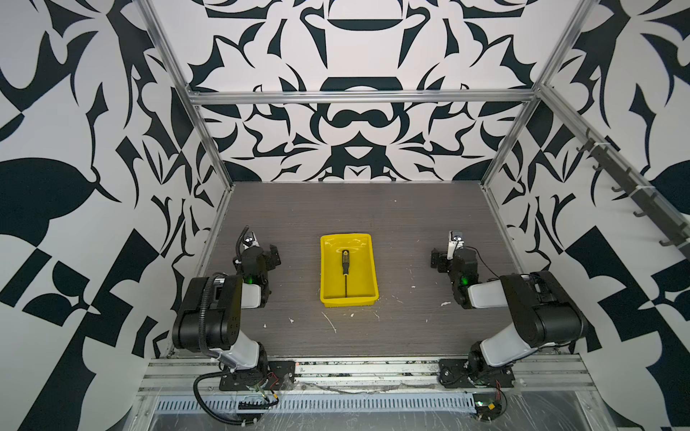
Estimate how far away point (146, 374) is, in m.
0.762
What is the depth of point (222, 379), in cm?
74.5
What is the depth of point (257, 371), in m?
0.654
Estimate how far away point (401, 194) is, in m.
1.250
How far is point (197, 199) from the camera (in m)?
1.047
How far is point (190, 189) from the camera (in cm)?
100.6
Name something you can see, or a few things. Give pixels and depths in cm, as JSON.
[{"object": "aluminium base rail", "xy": [182, 378], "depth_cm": 77.0}]
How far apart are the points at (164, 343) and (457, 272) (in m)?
0.921
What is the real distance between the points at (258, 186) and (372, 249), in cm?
65.1
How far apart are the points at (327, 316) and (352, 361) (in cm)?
14.6
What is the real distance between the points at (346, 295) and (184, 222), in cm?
62.5
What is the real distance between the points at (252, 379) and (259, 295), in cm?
21.4
